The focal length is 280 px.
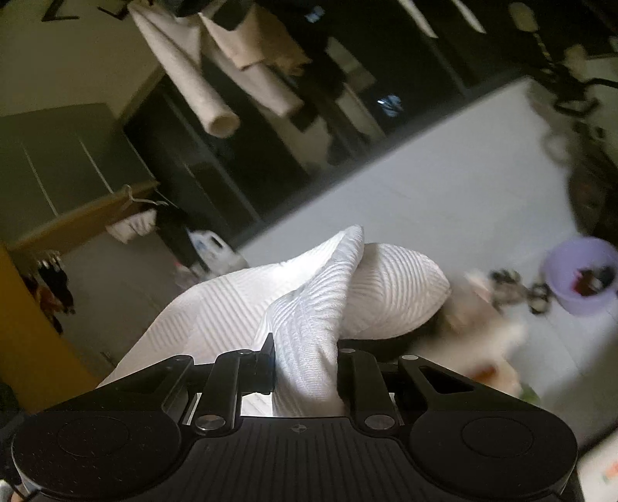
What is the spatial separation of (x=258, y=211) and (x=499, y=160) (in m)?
1.437

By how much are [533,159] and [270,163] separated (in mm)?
1521

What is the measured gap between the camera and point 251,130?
1561 millimetres

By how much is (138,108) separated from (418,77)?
1.855m

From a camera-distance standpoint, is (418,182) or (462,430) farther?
(418,182)

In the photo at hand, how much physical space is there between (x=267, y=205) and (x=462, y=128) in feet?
3.944

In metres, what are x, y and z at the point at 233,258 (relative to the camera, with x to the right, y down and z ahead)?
(-0.391, -0.041, 1.734)

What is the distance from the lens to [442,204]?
1.346 m

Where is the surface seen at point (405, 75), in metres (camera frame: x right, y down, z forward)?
(0.566, -0.997, 1.204)

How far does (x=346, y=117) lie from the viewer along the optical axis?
1398 millimetres

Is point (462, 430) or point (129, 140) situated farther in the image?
point (129, 140)

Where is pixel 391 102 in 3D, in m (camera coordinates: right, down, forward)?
(0.496, -0.863, 1.296)

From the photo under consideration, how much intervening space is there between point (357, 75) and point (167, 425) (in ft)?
5.379

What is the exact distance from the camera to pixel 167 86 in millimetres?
1539

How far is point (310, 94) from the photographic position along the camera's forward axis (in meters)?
1.378

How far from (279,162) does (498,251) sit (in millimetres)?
1381

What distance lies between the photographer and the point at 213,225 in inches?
74.04

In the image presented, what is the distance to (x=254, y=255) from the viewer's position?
1.691 m

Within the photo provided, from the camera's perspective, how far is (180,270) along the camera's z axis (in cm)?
191.3

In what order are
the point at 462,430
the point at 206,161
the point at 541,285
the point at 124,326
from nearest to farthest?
the point at 462,430 < the point at 541,285 < the point at 124,326 < the point at 206,161

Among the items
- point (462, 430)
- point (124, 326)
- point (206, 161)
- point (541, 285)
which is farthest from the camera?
point (206, 161)

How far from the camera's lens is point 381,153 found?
4.425 ft

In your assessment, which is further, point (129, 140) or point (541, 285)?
point (129, 140)
